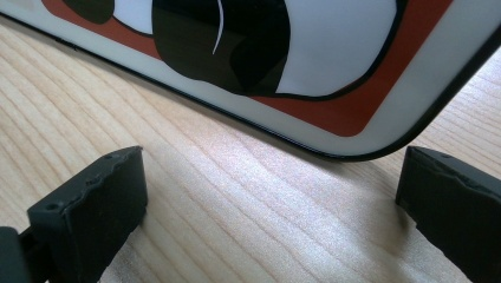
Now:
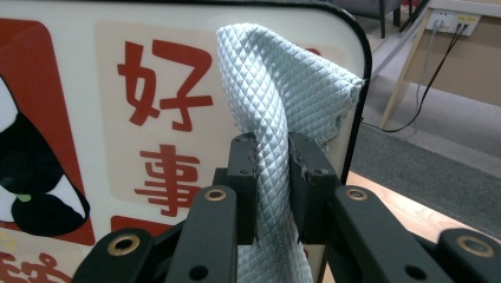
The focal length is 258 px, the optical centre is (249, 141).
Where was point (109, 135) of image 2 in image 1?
out of view
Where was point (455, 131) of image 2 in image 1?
out of view
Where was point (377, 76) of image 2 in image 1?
out of view
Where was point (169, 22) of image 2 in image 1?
out of view
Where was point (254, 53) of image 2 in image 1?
out of view
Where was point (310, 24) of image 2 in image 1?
out of view
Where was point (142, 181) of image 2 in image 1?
out of view
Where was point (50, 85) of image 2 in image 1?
out of view
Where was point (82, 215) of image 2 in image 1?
out of view
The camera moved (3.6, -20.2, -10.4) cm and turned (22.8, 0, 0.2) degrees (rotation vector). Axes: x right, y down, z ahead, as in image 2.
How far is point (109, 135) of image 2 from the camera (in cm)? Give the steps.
Same point in image 1: out of view, so can't triangulate
Estimated depth ≈ 14.1 cm
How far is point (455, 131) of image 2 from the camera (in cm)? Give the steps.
Same point in image 1: out of view, so can't triangulate
Estimated depth ≈ 154.1 cm
